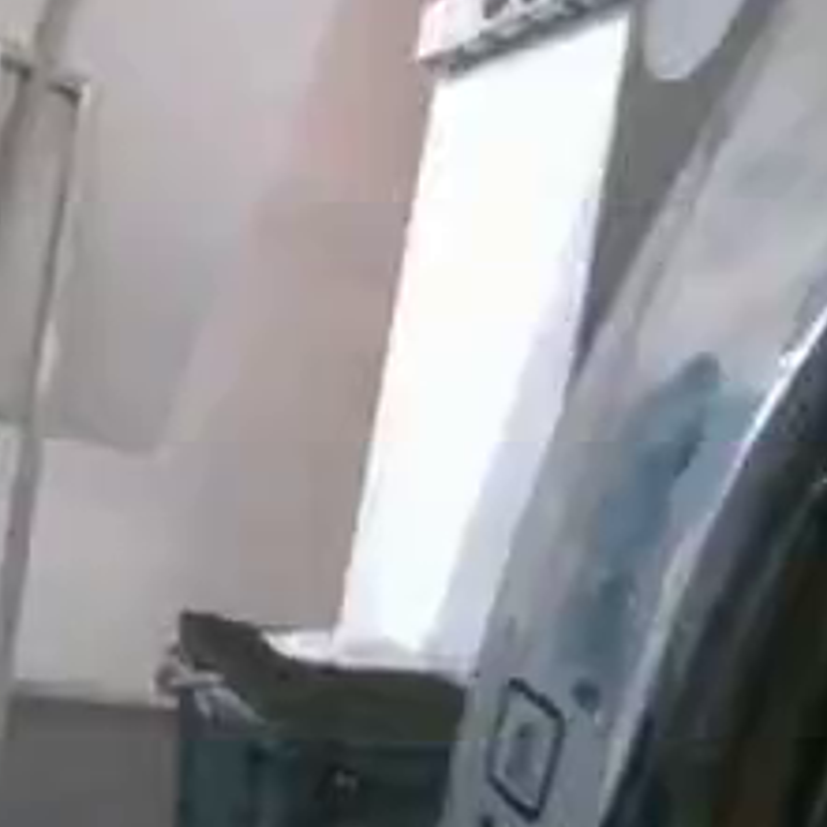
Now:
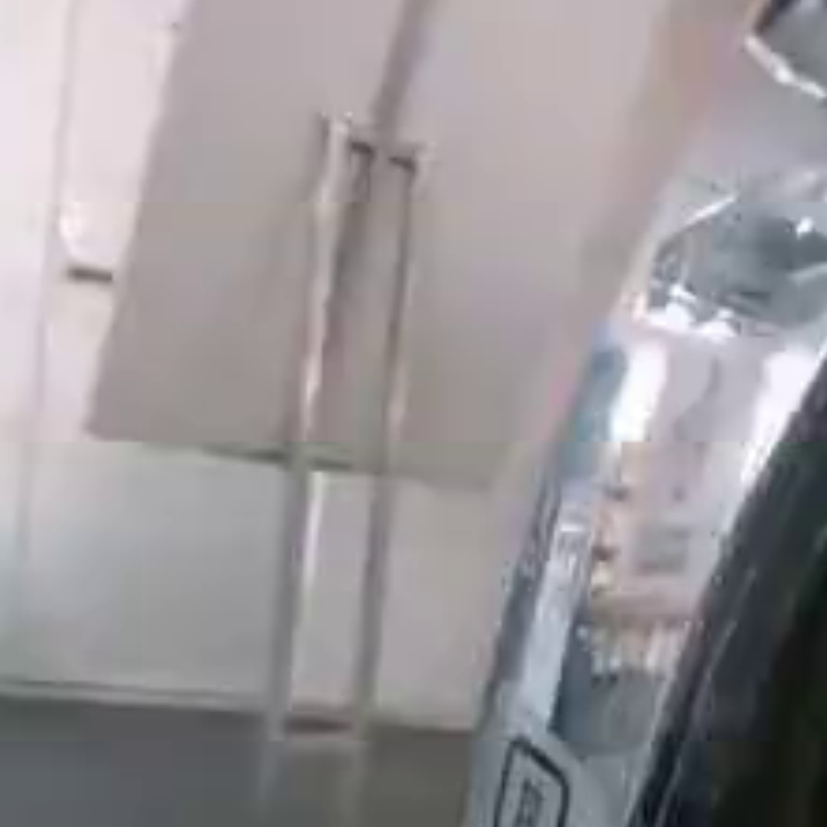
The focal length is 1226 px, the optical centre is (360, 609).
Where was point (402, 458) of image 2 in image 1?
[52, 413]
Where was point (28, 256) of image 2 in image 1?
out of view
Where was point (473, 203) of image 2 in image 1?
[140, 147]
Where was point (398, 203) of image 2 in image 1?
[58, 135]
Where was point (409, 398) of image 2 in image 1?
[64, 348]
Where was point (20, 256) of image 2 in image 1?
out of view
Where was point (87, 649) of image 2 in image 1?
out of view
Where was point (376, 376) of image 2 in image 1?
[27, 320]
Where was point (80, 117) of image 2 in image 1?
out of view
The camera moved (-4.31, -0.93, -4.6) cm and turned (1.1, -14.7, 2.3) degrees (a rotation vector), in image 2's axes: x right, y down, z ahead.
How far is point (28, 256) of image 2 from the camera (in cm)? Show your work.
Match in image 1: out of view, so can't triangulate
Depth ≈ 303.6 cm
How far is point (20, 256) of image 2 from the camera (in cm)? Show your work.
Match in image 1: out of view, so can't triangulate
Depth ≈ 303.2 cm
